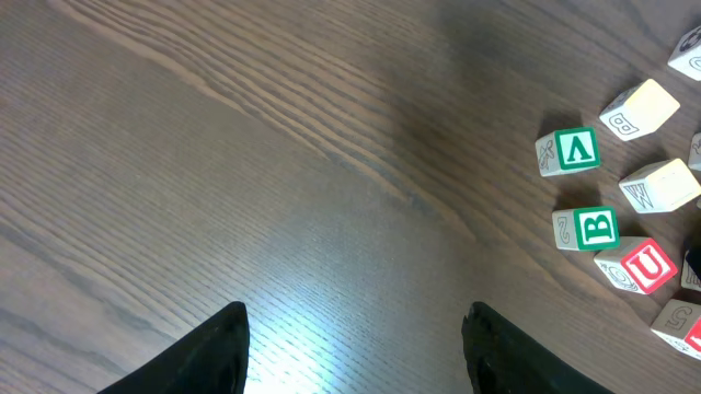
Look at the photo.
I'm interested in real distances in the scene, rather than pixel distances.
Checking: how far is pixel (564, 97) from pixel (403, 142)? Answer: about 0.140 m
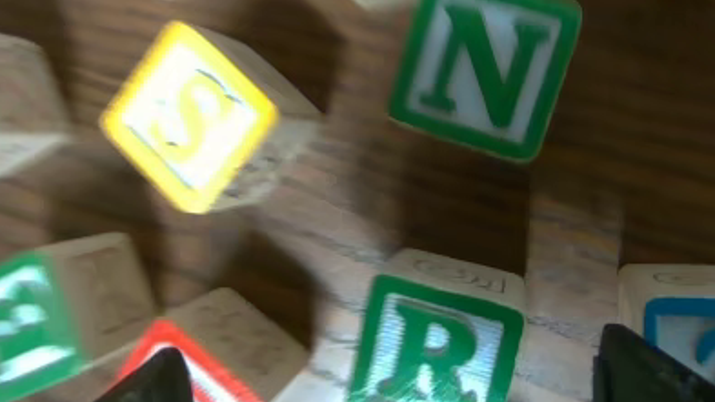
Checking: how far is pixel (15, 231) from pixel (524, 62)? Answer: about 0.151 m
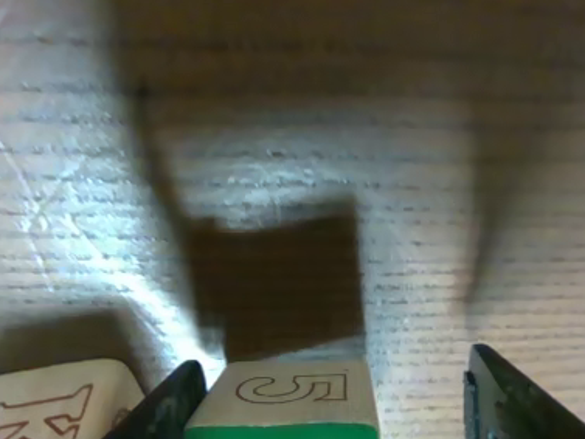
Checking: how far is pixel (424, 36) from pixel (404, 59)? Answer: about 0.004 m
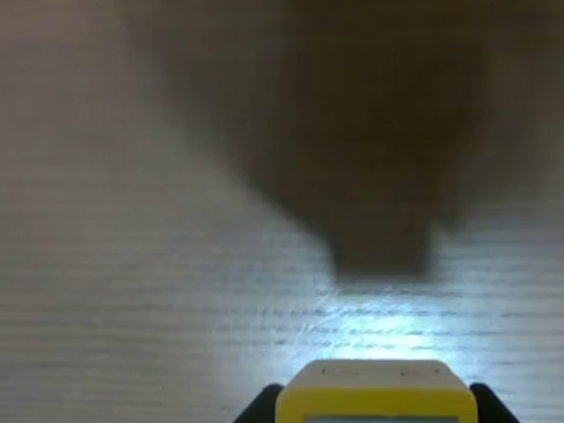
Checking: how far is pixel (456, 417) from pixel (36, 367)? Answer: about 0.121 m
